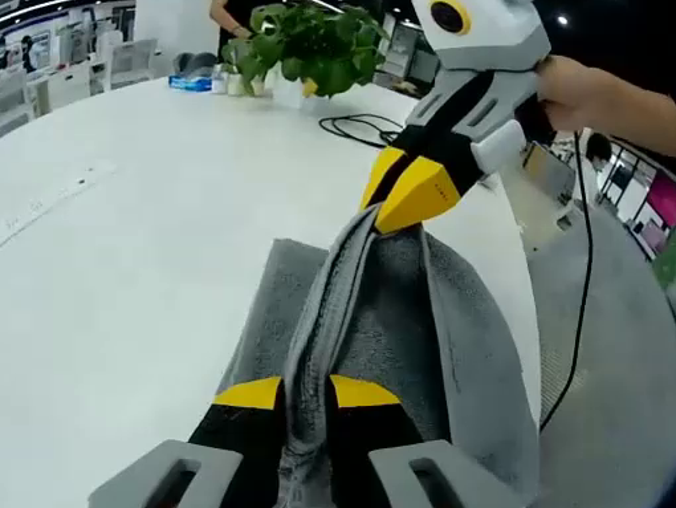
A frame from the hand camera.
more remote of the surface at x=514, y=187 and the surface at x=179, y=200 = surface at x=514, y=187
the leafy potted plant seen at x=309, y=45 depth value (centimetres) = 47.3
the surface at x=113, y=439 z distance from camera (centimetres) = 9.6
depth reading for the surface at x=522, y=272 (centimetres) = 35.8
